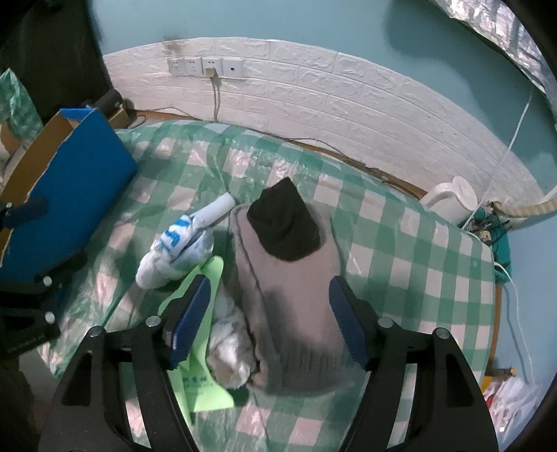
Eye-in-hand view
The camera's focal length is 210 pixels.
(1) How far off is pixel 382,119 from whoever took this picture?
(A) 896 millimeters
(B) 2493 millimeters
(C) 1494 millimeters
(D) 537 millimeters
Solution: (D) 537 millimeters
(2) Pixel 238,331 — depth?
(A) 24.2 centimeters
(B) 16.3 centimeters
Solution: (B) 16.3 centimeters
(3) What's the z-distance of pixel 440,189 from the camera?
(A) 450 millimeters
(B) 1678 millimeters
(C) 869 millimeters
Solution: (A) 450 millimeters
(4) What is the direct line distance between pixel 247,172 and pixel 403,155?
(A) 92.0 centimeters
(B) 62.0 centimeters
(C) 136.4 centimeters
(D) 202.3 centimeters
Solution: (B) 62.0 centimeters
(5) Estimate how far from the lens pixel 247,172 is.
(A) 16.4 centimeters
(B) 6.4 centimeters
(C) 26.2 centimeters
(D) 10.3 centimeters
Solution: (C) 26.2 centimeters
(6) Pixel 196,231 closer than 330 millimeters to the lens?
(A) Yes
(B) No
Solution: (A) Yes
